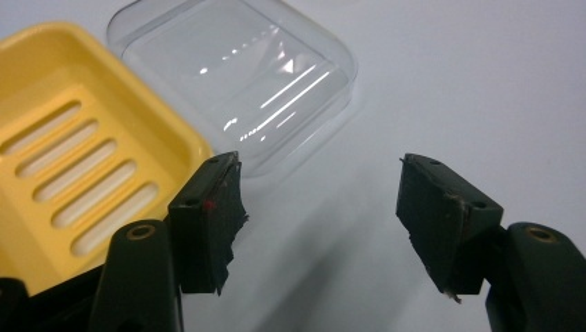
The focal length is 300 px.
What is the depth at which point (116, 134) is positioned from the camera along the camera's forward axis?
5.87 inches

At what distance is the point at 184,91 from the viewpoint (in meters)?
0.176

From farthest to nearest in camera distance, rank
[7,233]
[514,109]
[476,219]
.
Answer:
[514,109]
[7,233]
[476,219]

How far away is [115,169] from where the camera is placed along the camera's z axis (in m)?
0.143

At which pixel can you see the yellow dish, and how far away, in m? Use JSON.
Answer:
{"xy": [76, 151], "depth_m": 0.145}

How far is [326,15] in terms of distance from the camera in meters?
0.207

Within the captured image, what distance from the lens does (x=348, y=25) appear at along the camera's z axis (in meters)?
0.202

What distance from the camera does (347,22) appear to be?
8.01 inches

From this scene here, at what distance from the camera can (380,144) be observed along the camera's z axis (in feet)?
0.528

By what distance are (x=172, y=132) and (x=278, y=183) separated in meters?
0.055

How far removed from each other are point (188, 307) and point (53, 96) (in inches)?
5.24

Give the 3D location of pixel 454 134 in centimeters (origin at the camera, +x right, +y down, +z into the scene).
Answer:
(8.8, -1.7, 16.4)

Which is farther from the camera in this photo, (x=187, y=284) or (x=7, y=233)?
(x=7, y=233)

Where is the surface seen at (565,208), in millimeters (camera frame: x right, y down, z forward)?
(133, 20, 146)

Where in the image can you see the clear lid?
(242, 76)

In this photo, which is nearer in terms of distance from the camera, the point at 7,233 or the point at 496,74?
the point at 7,233

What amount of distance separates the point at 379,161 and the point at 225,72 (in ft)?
0.345

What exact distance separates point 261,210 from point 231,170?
0.057 m

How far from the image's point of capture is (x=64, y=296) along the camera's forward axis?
6.1 centimetres
